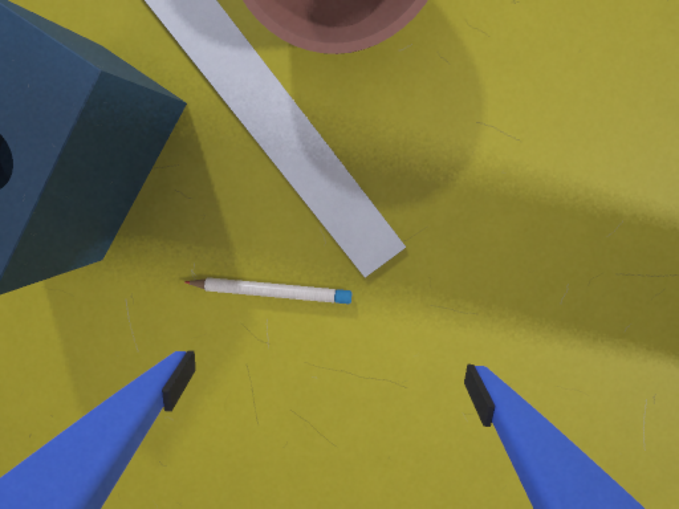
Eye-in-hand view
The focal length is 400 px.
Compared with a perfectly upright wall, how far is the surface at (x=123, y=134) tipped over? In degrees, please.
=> 0°
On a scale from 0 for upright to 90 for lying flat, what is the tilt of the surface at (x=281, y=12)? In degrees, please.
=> 26°
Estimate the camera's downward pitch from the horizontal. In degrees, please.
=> 78°
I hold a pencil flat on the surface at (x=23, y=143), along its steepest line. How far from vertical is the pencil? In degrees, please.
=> 90°
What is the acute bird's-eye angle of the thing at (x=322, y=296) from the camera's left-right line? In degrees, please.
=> 4°
